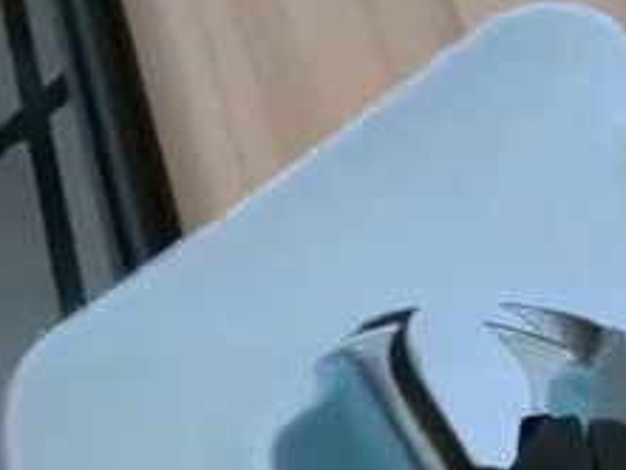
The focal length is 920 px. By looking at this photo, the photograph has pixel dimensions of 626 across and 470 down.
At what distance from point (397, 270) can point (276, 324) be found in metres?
0.04

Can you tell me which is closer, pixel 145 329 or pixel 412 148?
pixel 412 148

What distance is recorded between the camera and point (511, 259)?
0.832 ft

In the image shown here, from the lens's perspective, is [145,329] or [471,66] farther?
[145,329]

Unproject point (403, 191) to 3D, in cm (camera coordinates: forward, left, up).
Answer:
(22.7, -2.3, 1.1)

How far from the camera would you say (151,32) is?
0.39 metres

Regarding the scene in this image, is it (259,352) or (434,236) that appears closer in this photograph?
(434,236)

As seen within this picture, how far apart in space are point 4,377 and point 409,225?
5.918 feet

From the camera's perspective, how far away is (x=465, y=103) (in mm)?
204

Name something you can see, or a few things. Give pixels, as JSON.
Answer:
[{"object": "pale blue staple remover", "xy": [567, 366]}]

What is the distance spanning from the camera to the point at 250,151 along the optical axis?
34.3 cm

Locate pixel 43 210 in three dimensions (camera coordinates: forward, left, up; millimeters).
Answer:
(1930, 507, 41)

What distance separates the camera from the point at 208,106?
14.24 inches

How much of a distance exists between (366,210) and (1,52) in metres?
2.04

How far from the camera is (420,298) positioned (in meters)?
0.27

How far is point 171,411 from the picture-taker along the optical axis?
28.8cm

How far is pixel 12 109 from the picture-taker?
2062 mm
